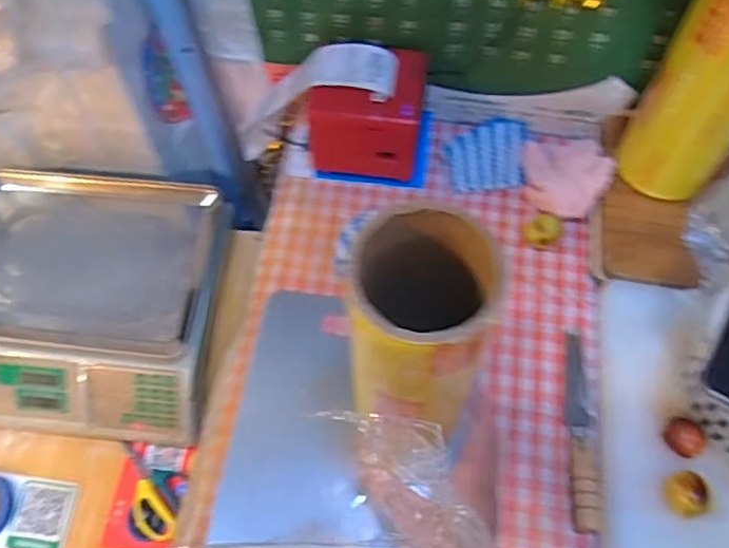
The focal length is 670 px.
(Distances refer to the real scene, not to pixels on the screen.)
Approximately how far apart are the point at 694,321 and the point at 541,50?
35.6cm

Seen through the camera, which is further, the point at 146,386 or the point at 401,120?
the point at 146,386

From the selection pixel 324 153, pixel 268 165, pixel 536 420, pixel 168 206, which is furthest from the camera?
pixel 268 165

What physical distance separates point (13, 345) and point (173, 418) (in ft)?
0.72

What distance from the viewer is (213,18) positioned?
79.2cm

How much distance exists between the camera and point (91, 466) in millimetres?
825

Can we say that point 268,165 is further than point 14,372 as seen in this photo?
Yes

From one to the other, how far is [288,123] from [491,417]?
453mm

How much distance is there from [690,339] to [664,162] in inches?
8.39

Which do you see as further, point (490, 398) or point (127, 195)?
point (127, 195)

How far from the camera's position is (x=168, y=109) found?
2.922 feet

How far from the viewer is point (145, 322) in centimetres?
82.7

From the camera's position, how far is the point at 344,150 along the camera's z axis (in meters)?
0.78

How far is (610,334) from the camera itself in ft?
2.38

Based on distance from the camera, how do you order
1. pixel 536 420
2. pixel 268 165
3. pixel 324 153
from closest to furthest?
pixel 536 420
pixel 324 153
pixel 268 165

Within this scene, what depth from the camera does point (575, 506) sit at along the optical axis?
65.2 cm

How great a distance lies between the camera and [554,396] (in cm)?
70.5

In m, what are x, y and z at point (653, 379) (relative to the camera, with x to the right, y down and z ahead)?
(0.283, 0.103, 0.680)

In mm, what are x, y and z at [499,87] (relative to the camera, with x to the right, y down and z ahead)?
(169, -236, 846)

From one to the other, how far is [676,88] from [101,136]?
0.67 meters

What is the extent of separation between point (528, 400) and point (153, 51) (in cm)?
59.6

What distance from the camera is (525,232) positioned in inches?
30.66

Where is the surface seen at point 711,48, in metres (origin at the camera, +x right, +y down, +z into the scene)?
(0.311, -0.204, 0.615)
